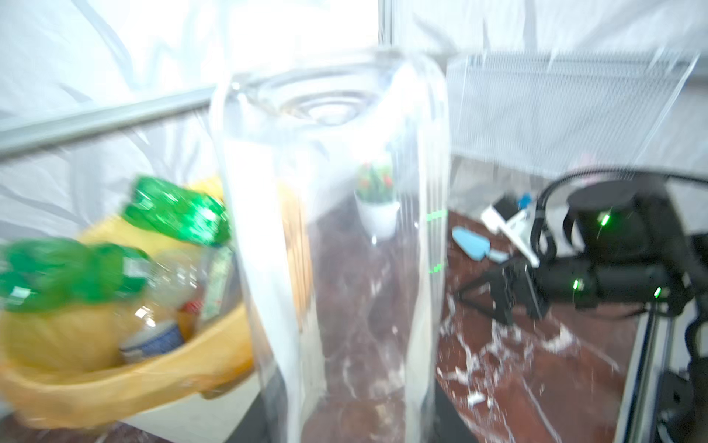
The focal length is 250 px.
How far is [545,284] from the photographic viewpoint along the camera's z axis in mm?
303

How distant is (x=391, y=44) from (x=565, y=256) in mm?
673

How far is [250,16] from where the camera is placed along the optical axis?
0.488 metres

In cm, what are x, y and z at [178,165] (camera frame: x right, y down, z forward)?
(-35.3, -10.5, 50.3)

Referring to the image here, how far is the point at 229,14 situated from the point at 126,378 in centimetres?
55.7

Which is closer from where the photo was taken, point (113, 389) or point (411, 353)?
point (411, 353)

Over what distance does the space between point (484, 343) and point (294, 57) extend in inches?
26.92

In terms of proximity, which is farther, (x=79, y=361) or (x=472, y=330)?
(x=472, y=330)

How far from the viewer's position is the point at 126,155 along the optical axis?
0.443 metres

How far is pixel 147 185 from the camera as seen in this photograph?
1.043 ft

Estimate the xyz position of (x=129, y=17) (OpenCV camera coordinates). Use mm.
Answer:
(-346, -295, 385)

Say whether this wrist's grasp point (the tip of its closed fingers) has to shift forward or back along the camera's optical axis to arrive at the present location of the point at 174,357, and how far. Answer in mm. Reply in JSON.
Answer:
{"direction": "forward", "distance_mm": 71}

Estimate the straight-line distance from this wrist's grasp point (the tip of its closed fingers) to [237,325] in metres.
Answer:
0.128

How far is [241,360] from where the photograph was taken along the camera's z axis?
19.7 cm

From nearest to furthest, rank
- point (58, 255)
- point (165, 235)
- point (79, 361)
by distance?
point (58, 255), point (79, 361), point (165, 235)

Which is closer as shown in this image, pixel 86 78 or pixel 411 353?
pixel 411 353

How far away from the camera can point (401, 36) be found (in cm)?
68.9

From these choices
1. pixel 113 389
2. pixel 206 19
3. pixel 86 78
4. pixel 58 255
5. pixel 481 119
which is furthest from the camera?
pixel 481 119

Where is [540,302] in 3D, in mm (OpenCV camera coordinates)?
(228, 93, 301)

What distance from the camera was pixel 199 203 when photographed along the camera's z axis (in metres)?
0.338

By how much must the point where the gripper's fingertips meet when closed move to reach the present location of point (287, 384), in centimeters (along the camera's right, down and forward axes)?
(-1.8, -0.5, -2.0)

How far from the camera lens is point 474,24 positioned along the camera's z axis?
0.556 m

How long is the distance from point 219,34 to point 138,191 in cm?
33.0

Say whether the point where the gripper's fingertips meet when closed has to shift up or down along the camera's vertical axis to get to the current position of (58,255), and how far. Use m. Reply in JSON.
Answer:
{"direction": "up", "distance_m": 0.022}

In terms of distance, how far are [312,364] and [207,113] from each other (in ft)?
1.874

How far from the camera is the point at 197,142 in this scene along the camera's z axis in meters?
0.508

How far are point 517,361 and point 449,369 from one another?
0.115 m
